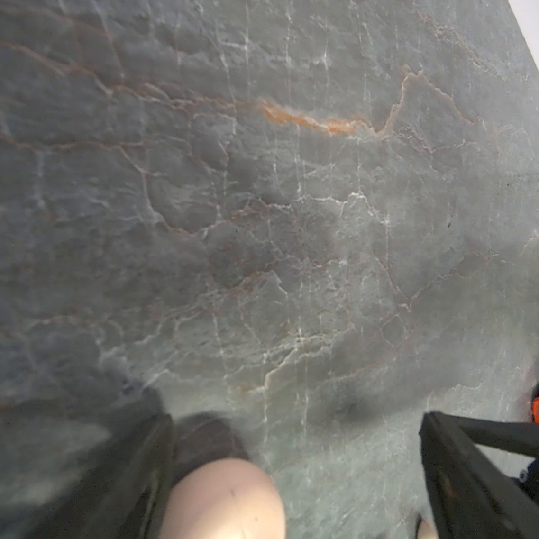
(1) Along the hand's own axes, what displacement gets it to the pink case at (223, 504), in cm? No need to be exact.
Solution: left by 2 / down by 1 / back by 1
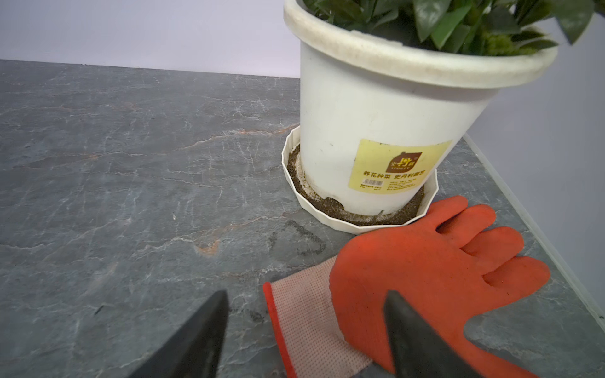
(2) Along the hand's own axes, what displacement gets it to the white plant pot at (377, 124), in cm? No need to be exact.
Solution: right by 4 / up by 6 / forward by 6
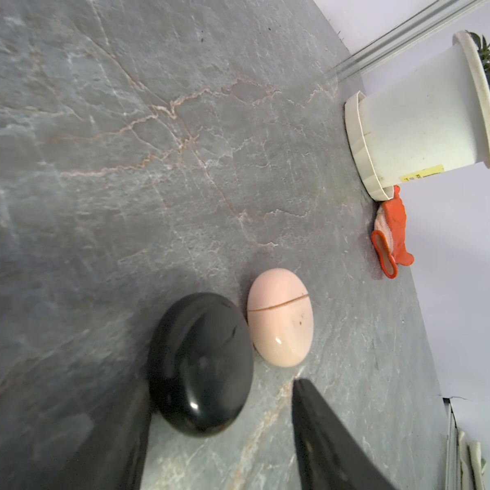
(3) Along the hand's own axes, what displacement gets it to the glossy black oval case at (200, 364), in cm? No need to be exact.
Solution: left by 0 / up by 1 / forward by 1
